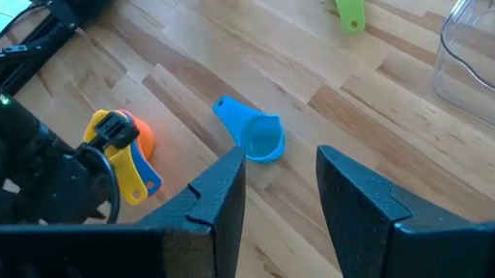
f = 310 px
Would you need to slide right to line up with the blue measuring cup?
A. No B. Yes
A
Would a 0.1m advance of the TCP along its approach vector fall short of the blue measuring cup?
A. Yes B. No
A
